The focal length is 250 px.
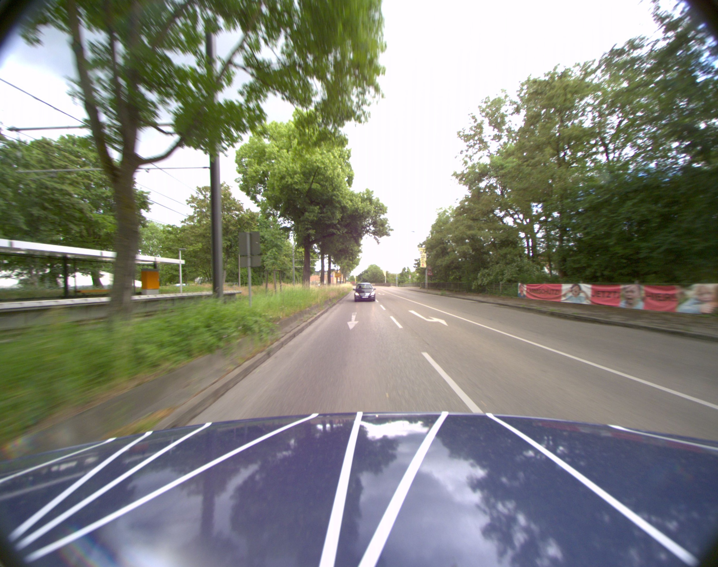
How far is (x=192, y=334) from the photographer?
14.5 ft

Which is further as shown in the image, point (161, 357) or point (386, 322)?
point (386, 322)

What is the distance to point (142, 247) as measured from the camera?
75.2 ft

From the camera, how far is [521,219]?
24181 millimetres

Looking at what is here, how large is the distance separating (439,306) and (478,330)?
7.96 metres

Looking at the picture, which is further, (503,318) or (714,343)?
(503,318)

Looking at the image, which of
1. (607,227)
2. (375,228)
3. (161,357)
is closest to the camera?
(161,357)

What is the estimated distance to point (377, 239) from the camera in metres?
23.1

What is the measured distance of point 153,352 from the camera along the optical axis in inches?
148

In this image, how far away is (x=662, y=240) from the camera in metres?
9.39

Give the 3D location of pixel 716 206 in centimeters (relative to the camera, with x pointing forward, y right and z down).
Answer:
(915, 1293, -289)

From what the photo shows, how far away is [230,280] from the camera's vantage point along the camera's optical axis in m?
34.9

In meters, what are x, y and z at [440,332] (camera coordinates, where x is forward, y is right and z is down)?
(7.92, 2.50, 1.46)

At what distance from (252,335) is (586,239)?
15.7 meters

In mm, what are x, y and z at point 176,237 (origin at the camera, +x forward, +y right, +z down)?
(28687, -20889, -5578)

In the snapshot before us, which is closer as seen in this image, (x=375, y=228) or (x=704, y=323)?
(x=704, y=323)

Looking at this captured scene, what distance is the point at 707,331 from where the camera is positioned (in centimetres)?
697

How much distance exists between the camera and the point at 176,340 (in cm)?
424

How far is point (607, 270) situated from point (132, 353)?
61.4 ft

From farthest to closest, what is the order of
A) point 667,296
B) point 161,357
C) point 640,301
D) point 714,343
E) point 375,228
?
point 375,228, point 640,301, point 667,296, point 714,343, point 161,357

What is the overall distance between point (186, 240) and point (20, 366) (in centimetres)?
3264

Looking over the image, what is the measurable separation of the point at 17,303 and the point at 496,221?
32264 millimetres

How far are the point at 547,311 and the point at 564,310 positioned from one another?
2.53ft
